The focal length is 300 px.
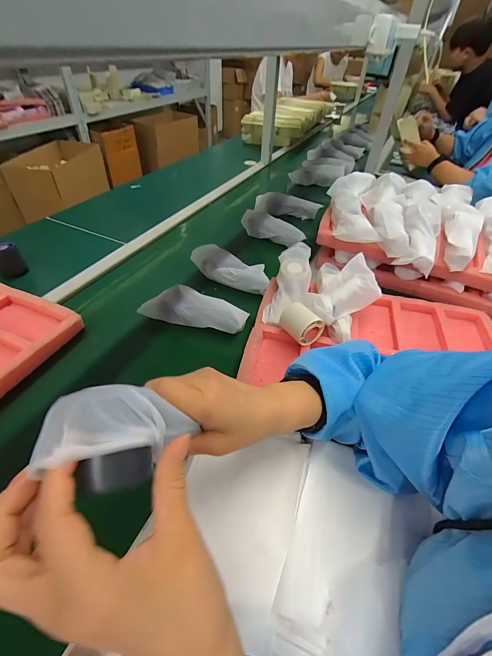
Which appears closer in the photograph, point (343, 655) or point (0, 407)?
point (343, 655)

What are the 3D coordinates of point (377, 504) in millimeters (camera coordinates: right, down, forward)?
(147, 197, 336)

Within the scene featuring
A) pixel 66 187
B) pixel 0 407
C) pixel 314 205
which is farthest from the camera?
pixel 66 187

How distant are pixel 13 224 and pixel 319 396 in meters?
2.16

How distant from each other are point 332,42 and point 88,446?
772mm

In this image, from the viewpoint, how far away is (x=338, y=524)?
31.8 centimetres

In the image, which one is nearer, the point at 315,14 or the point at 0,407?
the point at 0,407

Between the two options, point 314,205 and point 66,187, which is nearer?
point 314,205

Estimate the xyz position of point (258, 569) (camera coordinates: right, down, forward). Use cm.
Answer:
(1.2, 22.9, 28.6)

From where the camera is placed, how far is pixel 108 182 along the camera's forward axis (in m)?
2.16

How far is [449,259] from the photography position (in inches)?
22.96

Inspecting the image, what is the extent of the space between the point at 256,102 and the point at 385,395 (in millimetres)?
2327

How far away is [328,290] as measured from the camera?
542 millimetres

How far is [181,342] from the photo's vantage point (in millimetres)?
584

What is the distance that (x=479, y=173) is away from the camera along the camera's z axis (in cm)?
100.5

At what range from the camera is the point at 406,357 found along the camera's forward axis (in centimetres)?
32.6

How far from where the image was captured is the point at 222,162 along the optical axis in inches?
49.81

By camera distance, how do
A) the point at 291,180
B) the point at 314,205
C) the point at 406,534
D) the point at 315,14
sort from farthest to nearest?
the point at 291,180
the point at 314,205
the point at 315,14
the point at 406,534

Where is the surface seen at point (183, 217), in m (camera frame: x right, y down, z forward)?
(-0.178, -0.316, 0.863)

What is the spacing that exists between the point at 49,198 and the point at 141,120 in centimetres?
90.0

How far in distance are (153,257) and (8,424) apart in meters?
0.52

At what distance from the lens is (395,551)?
30.4 cm

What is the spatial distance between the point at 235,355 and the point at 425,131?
4.075 ft
